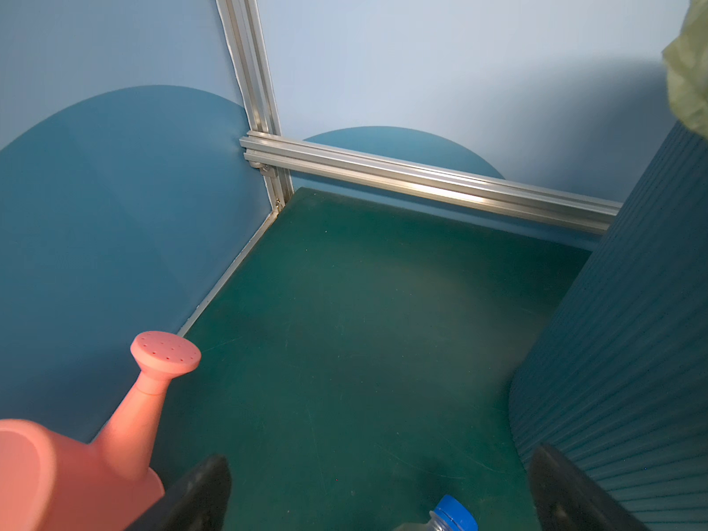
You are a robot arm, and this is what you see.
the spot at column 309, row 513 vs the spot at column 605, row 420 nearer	spot at column 605, row 420
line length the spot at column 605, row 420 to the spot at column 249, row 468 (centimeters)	27.2
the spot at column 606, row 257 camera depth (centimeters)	17.4
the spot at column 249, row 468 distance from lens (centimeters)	25.9
